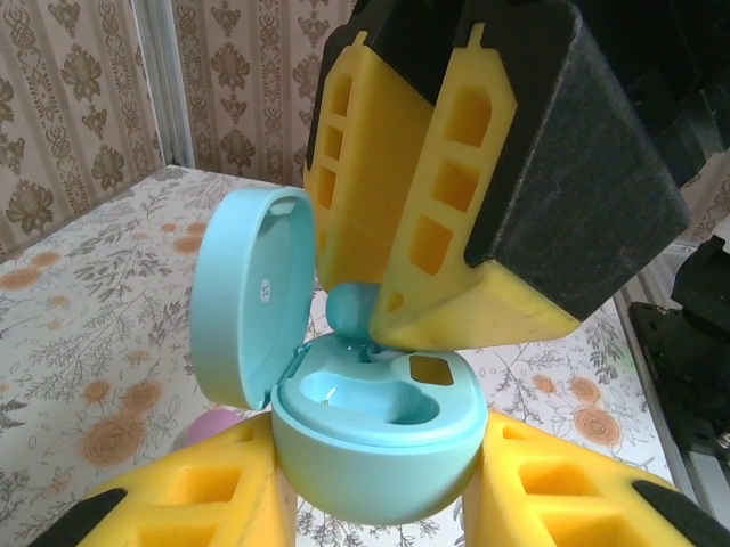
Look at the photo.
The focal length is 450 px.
From the lens, the open charging case @ (376, 438) is about 6 centimeters away.
The distance separating the surface at (19, 192) and the surface at (489, 141) is roughly 67 centimeters.
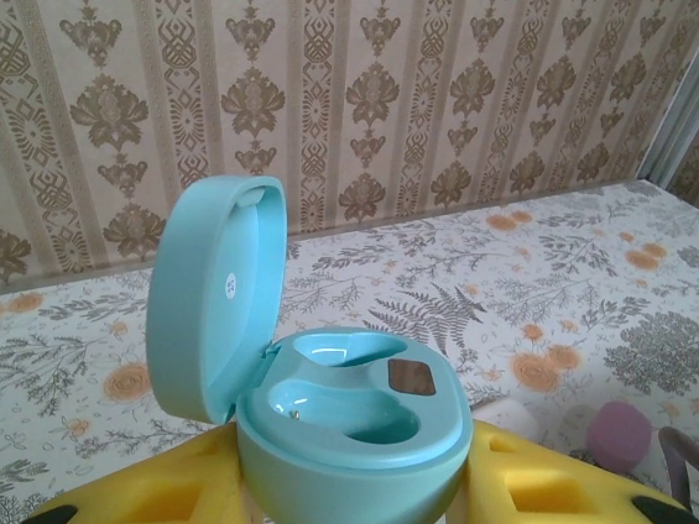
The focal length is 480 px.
From the lens, the surface at (124, 291) is about 50 centimeters away.
The distance separating the surface at (124, 291) and the surface at (455, 244) is roughly 39 centimeters.
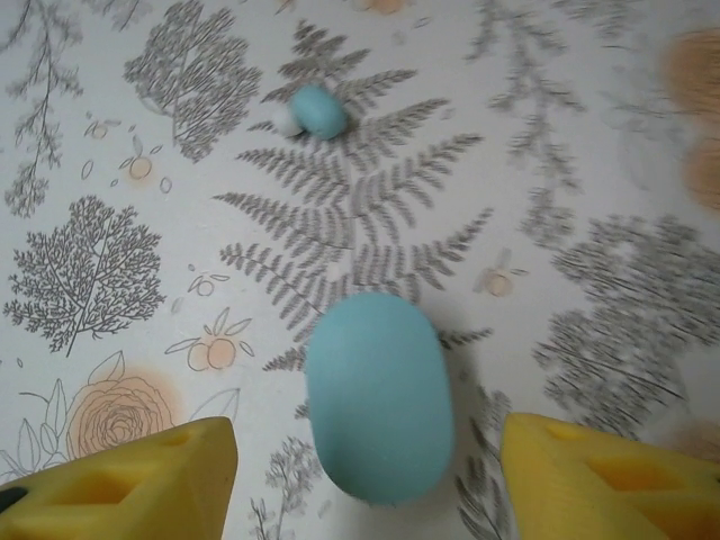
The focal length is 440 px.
From the lens, the teal charging case @ (377, 394) is about 12 centimeters away.
The distance separating the teal charging case @ (377, 394) and the surface at (596, 129) is roughly 13 centimeters.
